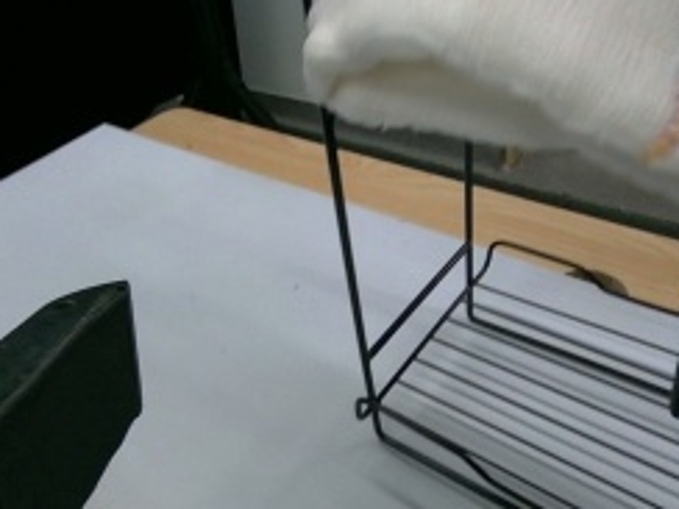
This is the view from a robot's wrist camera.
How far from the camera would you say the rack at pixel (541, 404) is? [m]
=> 0.335
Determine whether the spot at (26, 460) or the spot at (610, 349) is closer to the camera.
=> spot at (26, 460)
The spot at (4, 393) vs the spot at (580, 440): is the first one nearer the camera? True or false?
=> true
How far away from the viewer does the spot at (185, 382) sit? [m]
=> 0.382
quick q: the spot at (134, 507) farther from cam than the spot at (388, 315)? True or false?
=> false
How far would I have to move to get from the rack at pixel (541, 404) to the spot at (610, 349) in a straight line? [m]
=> 0.061
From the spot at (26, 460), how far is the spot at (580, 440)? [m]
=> 0.306
